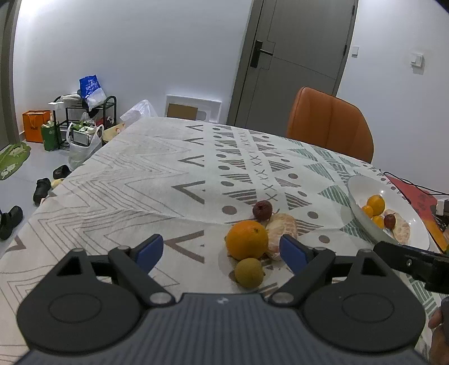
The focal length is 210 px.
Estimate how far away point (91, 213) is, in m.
0.201
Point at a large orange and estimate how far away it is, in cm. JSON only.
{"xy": [247, 243], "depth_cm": 18.5}
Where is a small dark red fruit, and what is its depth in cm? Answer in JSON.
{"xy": [262, 210], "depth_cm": 24.8}
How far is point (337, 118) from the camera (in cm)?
77.6
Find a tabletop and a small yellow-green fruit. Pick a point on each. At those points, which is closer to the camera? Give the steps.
Tabletop: pixel (140, 174), depth ≈ 27.8 cm
Small yellow-green fruit: pixel (249, 272), depth ≈ 17.0 cm
Compare the depths: 17.0 < 27.8
Answer: small yellow-green fruit
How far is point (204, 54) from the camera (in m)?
1.389
